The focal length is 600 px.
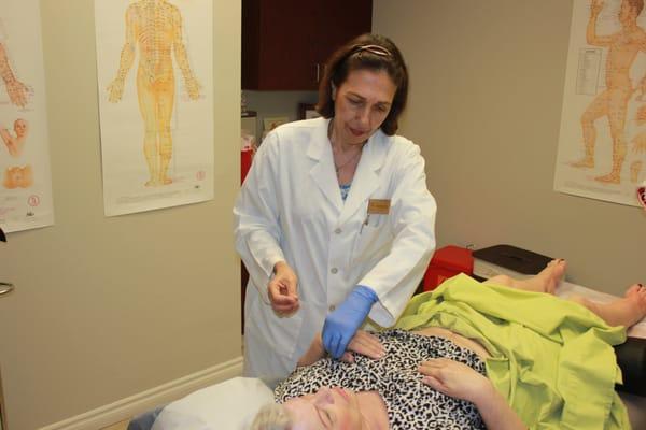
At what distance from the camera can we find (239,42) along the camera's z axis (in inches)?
95.0

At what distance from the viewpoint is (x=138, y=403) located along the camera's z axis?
2.39 metres

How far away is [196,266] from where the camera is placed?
8.09 ft

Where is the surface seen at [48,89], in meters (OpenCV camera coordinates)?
(-0.89, -0.41, 1.93)

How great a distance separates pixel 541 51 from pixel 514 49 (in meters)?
0.13

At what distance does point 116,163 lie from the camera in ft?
6.97

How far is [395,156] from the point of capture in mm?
1689

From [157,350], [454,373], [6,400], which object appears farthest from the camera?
[157,350]

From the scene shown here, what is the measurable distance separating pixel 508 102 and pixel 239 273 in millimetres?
1440

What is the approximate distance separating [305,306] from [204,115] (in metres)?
1.00

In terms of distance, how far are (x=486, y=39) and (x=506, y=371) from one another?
5.84ft

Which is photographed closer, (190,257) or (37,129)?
(37,129)

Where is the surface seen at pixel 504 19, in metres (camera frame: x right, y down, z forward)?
(0.82, -0.88, 2.68)

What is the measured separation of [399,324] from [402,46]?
6.18 ft

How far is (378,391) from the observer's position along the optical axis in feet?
4.32

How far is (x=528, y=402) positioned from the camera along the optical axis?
4.80 ft

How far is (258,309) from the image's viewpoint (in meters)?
1.78

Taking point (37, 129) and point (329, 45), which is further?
point (329, 45)

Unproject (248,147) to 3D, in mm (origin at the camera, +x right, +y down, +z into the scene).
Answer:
(-351, -315, 2789)

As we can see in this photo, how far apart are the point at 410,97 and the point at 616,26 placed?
108 cm

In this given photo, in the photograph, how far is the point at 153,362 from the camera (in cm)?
242

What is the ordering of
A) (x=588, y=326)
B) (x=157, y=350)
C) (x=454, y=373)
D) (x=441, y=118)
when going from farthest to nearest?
(x=441, y=118)
(x=157, y=350)
(x=588, y=326)
(x=454, y=373)
